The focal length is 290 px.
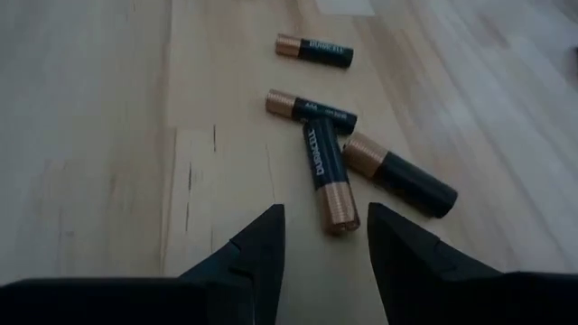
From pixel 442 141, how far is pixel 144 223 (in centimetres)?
13.7

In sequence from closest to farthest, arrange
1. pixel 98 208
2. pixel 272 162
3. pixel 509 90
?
pixel 98 208
pixel 272 162
pixel 509 90

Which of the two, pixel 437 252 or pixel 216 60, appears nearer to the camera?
pixel 437 252

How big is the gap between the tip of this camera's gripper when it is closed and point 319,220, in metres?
0.005

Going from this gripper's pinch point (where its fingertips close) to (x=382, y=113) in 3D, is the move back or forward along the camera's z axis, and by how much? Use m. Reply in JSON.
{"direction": "forward", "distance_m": 0.040}

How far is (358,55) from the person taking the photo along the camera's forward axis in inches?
6.79

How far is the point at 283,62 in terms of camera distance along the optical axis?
0.159m

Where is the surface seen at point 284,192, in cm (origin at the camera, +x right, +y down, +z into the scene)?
(-0.3, 1.2, 11.7)

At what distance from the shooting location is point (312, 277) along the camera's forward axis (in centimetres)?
10.0

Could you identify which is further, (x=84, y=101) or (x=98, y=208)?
(x=84, y=101)

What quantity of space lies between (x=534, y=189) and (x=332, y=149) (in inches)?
4.03

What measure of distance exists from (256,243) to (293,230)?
0.037 metres

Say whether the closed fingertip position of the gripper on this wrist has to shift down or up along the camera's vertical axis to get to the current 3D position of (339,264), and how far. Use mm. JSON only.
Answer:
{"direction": "down", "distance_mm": 18}

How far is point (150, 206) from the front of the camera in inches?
4.14

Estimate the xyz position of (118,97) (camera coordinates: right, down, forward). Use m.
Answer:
(-0.076, -0.029, 0.129)

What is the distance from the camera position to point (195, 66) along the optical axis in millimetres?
147

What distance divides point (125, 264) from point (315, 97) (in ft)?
0.352

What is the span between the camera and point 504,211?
12.8cm

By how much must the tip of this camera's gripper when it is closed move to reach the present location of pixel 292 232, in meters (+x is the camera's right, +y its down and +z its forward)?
(-0.010, 0.007, -0.001)

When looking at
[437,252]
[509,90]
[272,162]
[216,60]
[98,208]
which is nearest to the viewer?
[437,252]

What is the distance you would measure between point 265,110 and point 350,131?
0.041 m

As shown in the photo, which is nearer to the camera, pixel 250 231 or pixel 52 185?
pixel 250 231

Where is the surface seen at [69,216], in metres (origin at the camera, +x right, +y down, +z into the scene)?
(-0.075, 0.018, 0.099)

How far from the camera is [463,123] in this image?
0.508 feet

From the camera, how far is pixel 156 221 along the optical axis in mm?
103

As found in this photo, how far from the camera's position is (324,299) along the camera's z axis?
97 mm

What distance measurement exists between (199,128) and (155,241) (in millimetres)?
50
